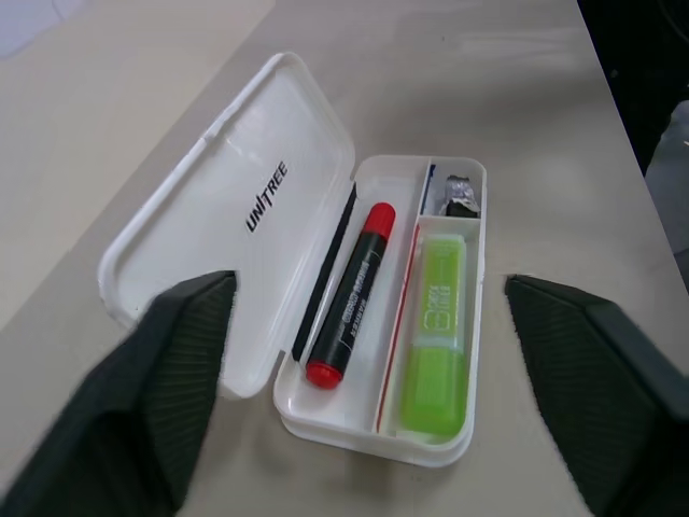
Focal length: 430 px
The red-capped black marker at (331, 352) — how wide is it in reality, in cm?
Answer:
1.7 centimetres
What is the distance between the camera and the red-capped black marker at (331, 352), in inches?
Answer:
8.4 inches
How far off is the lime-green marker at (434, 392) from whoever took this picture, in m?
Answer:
0.193 metres
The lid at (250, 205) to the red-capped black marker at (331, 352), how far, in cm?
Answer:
8.3 centimetres
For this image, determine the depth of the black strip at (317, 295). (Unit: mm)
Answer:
244 millimetres
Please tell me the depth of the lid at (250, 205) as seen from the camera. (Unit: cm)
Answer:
20.2 centimetres
